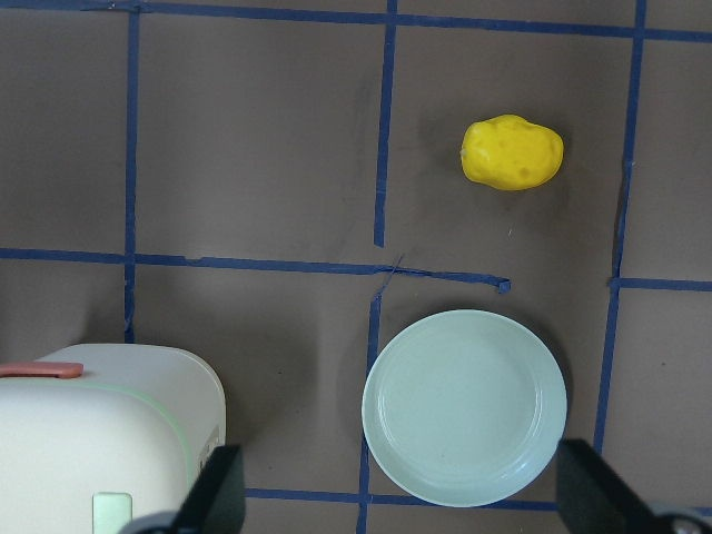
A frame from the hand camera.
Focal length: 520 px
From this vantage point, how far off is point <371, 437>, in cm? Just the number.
50.1

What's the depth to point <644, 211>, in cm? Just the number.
50.2

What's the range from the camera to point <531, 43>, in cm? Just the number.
48.6

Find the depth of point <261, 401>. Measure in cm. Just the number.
52.2

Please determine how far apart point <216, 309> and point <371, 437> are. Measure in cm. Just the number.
19.7

